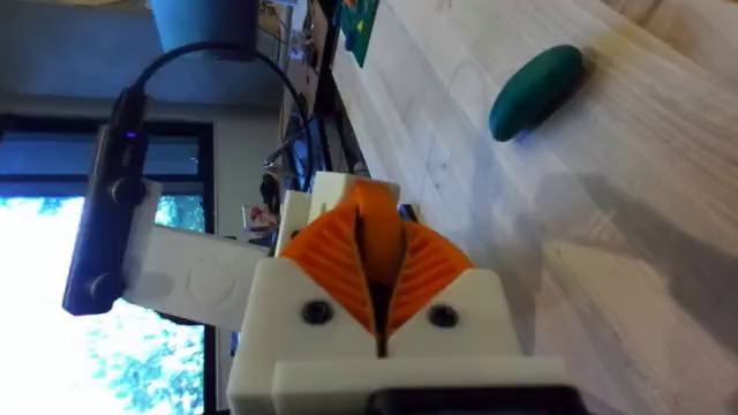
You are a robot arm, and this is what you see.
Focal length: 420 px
Please tell me the depth of pixel column 37, row 130 as seen from the camera. Measure in centimetres. Round it. Use a full sentence.
=> The depth of pixel column 37, row 130 is 377 cm.
i need the depth for pixel column 67, row 191
Measure in centimetres. Round it. Use a full sentence.
=> Pixel column 67, row 191 lies at roughly 359 cm from the camera.
What distance separates pixel column 532, row 300 from the camera (centimetres)? Round it. Use a full sentence.
=> The camera sees pixel column 532, row 300 at a depth of 33 cm.
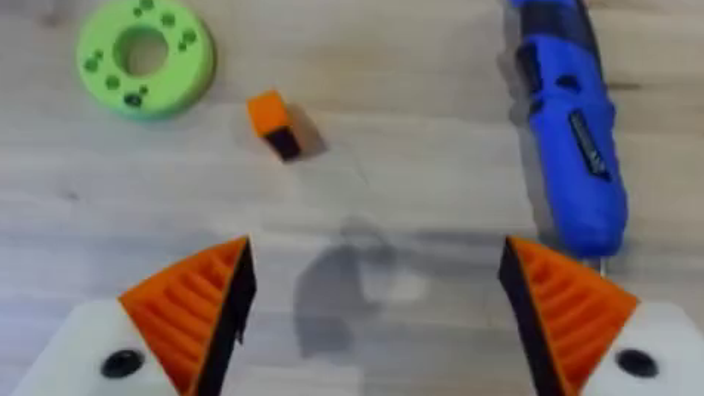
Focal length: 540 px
Please tell me the depth of pixel column 425, row 126 as seen from the camera. Measure in centimetres. Round it. Use a full sentence.
=> The depth of pixel column 425, row 126 is 39 cm.
i need the depth for pixel column 580, row 5
Measure in centimetres. Round it. Use a full sentence.
=> Pixel column 580, row 5 lies at roughly 36 cm from the camera.
What distance separates pixel column 269, row 370 from the camera (centimetres)? Round it. Use a full sentence.
=> The camera sees pixel column 269, row 370 at a depth of 37 cm.
